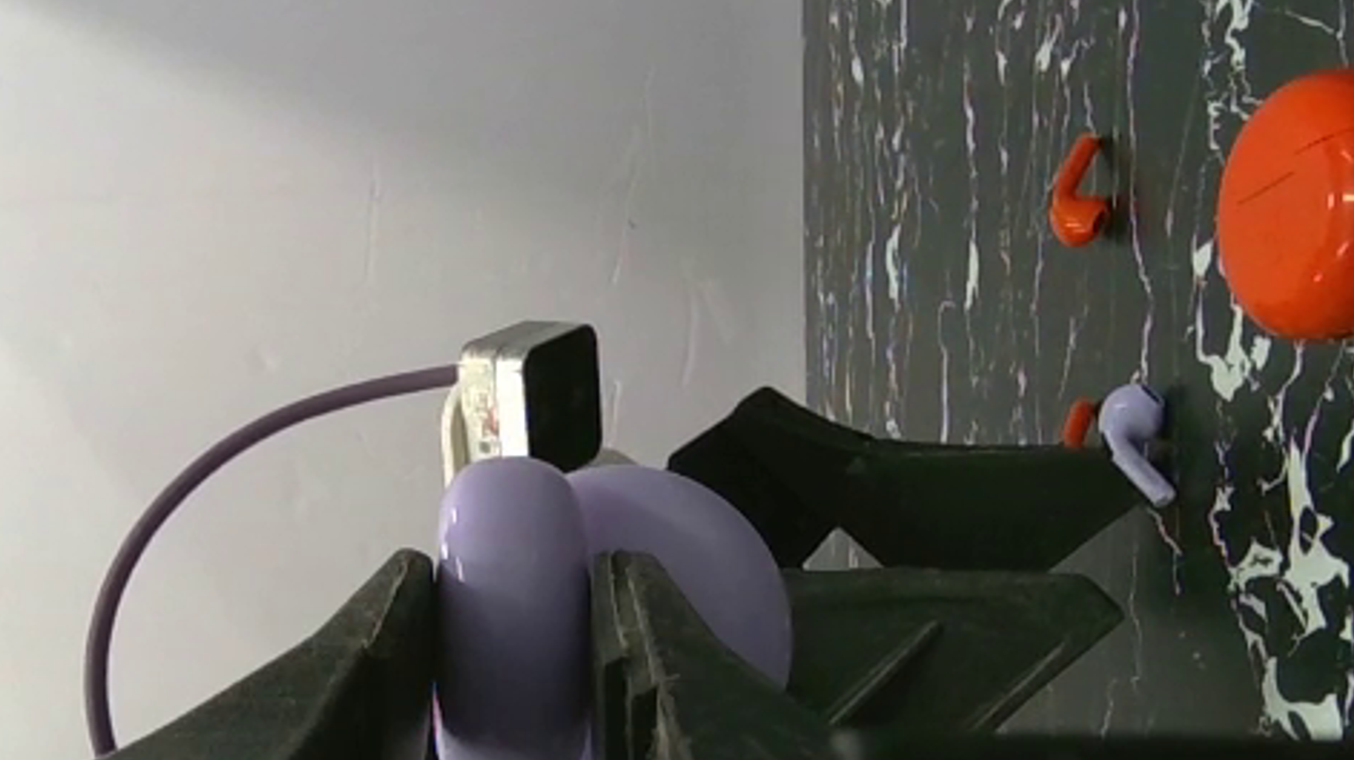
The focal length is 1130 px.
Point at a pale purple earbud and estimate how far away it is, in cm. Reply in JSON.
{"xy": [1134, 408], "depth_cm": 29.6}
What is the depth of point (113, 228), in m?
0.860
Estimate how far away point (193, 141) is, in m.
0.853
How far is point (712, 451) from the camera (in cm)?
34.7
